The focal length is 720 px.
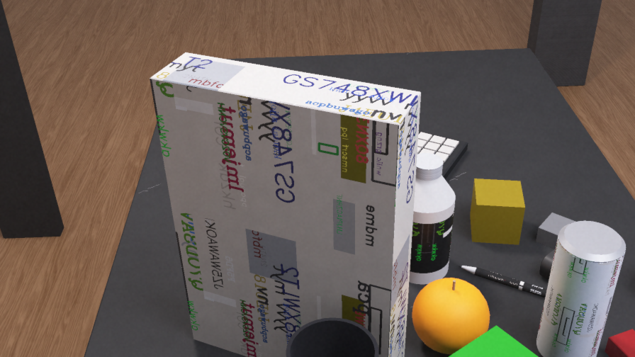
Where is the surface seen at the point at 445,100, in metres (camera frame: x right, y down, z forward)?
(0.193, -0.118, 1.082)

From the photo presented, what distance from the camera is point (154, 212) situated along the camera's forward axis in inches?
33.95

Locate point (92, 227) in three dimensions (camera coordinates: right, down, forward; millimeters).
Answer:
(-632, 136, 2016)

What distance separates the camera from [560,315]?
617 millimetres

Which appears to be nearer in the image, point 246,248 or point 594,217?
point 246,248

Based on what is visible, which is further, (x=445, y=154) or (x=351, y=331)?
(x=445, y=154)

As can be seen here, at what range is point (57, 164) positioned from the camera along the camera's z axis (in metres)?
2.294

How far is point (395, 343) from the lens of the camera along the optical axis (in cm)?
60.3

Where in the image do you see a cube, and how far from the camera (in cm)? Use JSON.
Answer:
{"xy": [497, 211], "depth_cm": 77.4}

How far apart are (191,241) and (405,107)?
0.764 ft

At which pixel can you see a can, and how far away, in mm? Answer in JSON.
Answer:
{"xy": [580, 290], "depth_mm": 592}

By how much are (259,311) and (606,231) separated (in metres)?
0.301

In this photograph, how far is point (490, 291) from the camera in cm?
73.4

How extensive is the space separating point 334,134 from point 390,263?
111 millimetres

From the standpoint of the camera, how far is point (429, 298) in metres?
0.643

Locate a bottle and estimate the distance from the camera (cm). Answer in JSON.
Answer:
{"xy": [431, 221], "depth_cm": 70.0}

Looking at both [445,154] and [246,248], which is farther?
[445,154]

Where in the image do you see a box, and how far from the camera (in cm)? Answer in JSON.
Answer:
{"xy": [288, 200], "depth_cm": 54.3}

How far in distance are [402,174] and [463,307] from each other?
0.184 meters

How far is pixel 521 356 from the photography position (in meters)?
0.585

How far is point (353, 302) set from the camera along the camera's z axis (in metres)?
0.572
